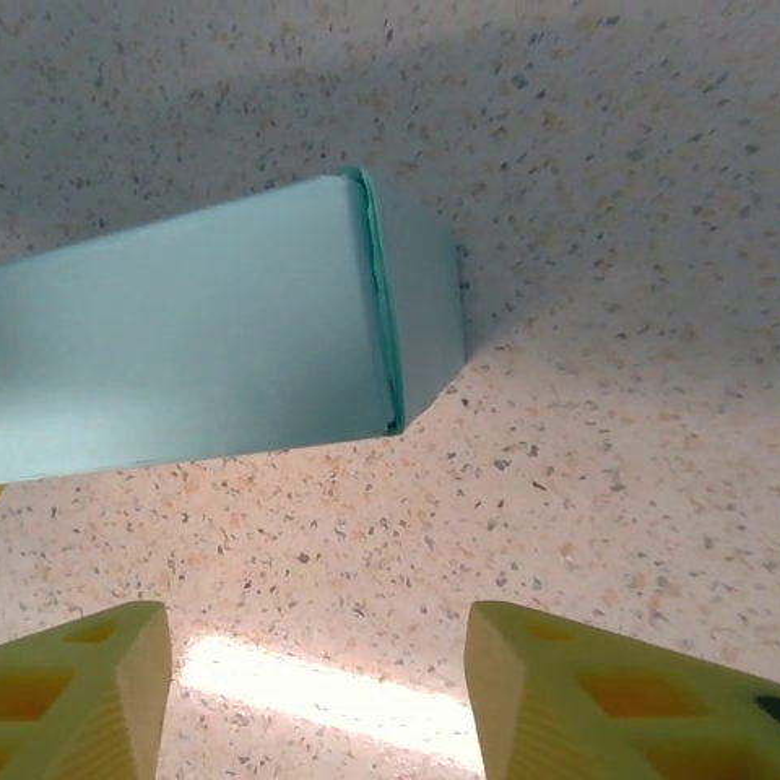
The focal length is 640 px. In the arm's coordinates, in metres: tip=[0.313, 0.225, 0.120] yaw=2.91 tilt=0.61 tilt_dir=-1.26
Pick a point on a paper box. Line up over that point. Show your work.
Paper box: pixel (112, 359)
Where the gripper would land: (437, 524)
Offset right in the picture ~ -0.037 m
Offset up in the picture ~ 0.042 m
Picture right, in the arm's axes = (cos(yaw), sin(yaw)) = (cos(2.91), sin(2.91)) = (-0.973, 0.230)
Picture up, in the arm's axes = (-sin(yaw), cos(yaw)) = (-0.230, -0.973)
Move = offset right * picture right + offset up * picture up = -0.037 * (-0.973, 0.230) + 0.042 * (-0.230, -0.973) = (0.026, -0.049) m
Target = tip + move = (0.313, 0.225) + (0.026, -0.049) = (0.339, 0.176) m
Distance to move = sqrt(0.026**2 + (-0.049)**2) = 0.055 m
Already lined up (within 0.02 m)? 0.055 >= 0.02, so no
